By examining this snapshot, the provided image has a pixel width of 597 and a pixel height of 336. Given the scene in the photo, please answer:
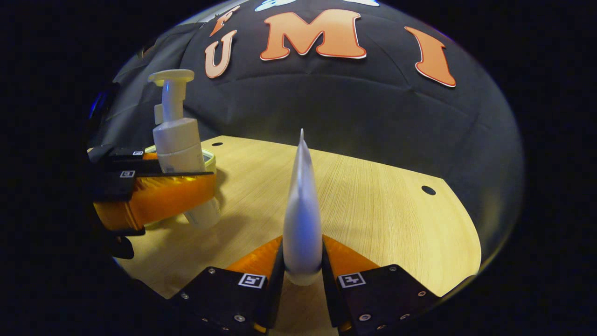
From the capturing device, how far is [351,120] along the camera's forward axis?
430mm

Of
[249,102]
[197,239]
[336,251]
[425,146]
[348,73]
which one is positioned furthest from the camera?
[249,102]

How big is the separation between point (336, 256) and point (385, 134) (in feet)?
1.48

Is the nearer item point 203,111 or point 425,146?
point 425,146

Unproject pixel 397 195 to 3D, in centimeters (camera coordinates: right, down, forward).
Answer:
(24.8, 6.6, 32.4)

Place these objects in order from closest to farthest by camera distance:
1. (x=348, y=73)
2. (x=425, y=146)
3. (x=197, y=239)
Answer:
1. (x=197, y=239)
2. (x=348, y=73)
3. (x=425, y=146)

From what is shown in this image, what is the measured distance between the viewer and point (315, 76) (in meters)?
0.37

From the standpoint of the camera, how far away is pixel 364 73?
0.31 metres

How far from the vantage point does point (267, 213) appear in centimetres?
26.2

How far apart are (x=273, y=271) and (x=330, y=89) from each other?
19.23 inches

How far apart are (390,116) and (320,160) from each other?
0.28m

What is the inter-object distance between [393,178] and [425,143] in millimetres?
186

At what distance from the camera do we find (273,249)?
0.372 ft

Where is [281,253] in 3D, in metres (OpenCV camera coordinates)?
(-0.016, 0.077, 0.107)

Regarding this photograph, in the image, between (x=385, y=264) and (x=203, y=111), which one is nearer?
(x=385, y=264)

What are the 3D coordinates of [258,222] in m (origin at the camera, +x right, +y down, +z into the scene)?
(-0.073, 0.098, 0.239)

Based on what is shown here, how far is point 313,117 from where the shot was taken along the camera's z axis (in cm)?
47.4

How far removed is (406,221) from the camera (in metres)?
0.24

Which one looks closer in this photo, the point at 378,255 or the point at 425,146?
the point at 378,255

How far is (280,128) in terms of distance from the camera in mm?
552

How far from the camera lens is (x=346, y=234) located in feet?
0.74

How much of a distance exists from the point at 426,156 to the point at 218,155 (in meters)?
0.74

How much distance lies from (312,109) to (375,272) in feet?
1.63
